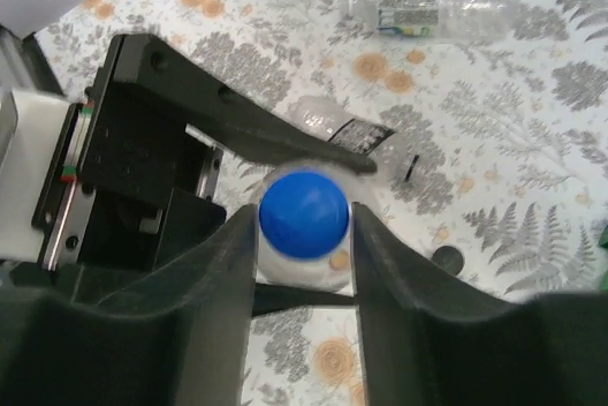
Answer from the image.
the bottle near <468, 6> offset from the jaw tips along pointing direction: 0.361 m
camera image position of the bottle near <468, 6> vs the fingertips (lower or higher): higher
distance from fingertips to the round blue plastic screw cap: 0.005 m
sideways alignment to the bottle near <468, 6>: right 0.173 m
